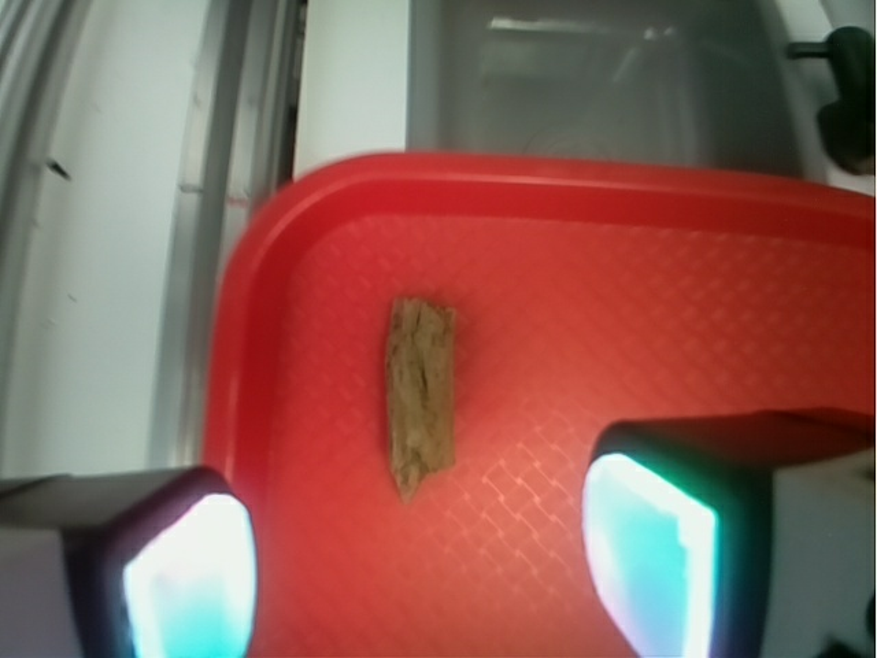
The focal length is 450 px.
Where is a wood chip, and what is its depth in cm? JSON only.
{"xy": [418, 398], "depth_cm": 13.9}
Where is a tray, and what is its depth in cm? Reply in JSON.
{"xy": [658, 315], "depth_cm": 15.3}
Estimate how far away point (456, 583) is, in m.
0.138
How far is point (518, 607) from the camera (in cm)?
13.7
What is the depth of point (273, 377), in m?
0.149
